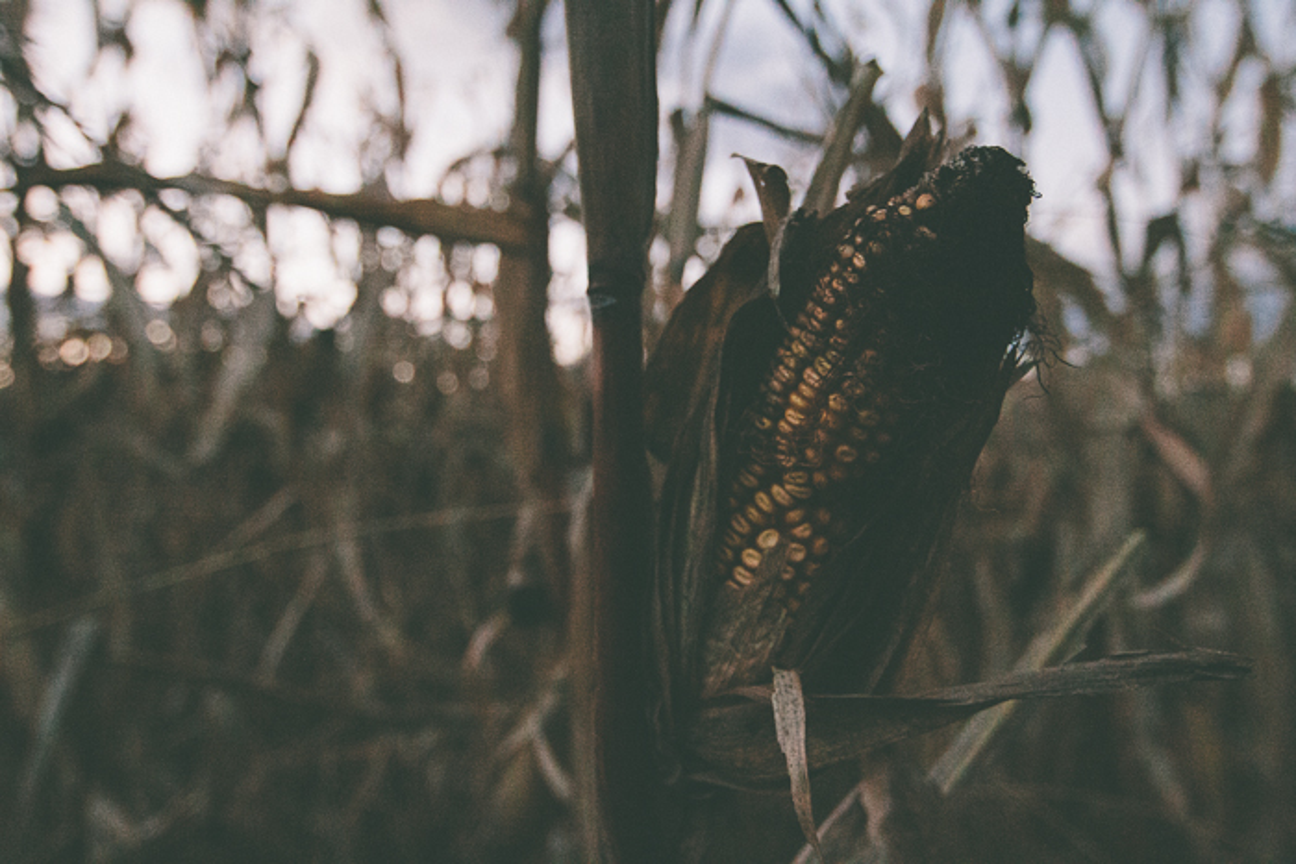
the dried corn cob at pixel [861, 393] to the dried leaf at pixel [904, 716] straight line (inches):
4.2
farther from camera (pixel [660, 672] vs pixel [624, 206]):
pixel [660, 672]
the dried corn cob at pixel [861, 393] z distance from camera (inches):
9.7
the dried leaf at pixel [904, 716] depth from viewpoint (inches):
10.3
pixel [600, 87] observed depth (inches):
9.1
pixel [841, 415] distance to camera (inches):
9.7
